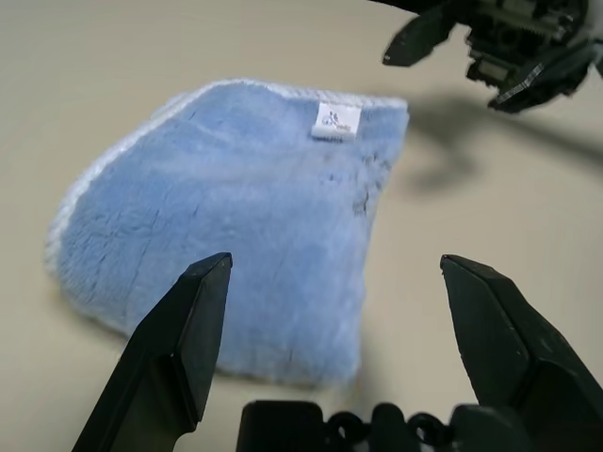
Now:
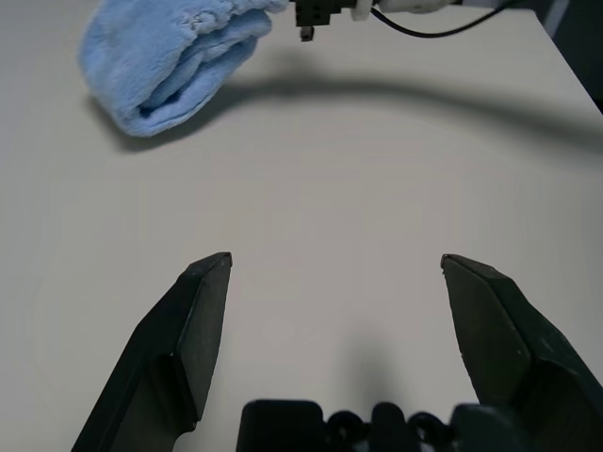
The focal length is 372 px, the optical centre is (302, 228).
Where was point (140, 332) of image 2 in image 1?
on the gripper
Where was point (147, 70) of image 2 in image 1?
moved
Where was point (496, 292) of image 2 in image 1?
on the gripper
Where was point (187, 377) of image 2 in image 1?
on the gripper
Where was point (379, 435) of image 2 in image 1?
on the gripper
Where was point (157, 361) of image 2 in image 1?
on the gripper
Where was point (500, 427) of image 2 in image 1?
on the gripper
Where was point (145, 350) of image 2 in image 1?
on the gripper
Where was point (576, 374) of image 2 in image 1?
on the gripper
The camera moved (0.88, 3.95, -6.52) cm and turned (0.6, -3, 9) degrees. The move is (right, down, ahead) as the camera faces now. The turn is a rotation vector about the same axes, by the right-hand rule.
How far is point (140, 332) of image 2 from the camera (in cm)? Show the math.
In image 1: it moves with the camera, so can't triangulate
Estimated depth ≈ 7.8 cm
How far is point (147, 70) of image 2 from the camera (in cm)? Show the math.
In image 1: it moved, so can't triangulate
Estimated depth ≈ 25.3 cm
